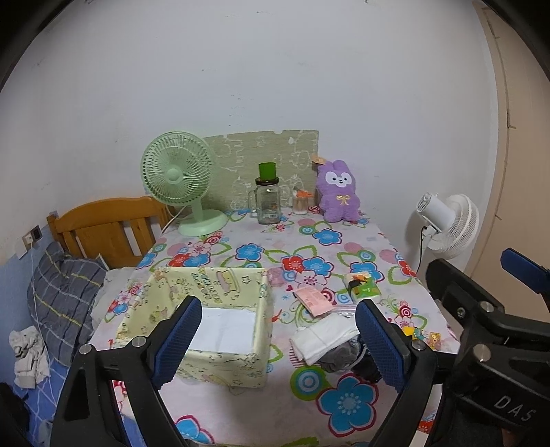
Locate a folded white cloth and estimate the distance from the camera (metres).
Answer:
(323,339), 0.256 metres

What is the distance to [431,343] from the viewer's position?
23.4 cm

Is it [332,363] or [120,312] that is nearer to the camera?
[332,363]

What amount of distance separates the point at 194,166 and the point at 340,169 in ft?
1.526

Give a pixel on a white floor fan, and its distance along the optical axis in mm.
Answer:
[447, 224], 615 mm

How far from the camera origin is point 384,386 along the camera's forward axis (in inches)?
8.45

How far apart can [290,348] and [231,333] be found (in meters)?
0.095

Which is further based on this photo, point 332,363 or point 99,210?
point 99,210

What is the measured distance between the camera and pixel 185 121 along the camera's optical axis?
0.603 m

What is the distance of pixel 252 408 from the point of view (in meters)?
0.209

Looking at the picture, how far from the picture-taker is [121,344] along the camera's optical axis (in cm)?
19.0

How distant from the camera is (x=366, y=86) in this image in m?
0.556

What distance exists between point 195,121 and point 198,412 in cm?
78.0

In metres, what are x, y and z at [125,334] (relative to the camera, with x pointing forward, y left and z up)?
(0.208, 0.203, -0.125)

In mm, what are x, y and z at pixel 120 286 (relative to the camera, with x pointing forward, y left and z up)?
(524, 495, -145)

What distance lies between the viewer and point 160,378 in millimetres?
60

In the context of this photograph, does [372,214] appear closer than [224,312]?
No

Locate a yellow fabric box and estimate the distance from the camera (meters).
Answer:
(206, 303), 0.347 meters

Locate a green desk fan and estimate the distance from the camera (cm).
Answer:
(179, 182), 49.1 cm

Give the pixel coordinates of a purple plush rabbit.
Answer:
(339,196)

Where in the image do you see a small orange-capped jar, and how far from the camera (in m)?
(301,201), 0.687 m

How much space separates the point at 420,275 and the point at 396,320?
37.12 inches

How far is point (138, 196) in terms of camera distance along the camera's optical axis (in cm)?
72.0
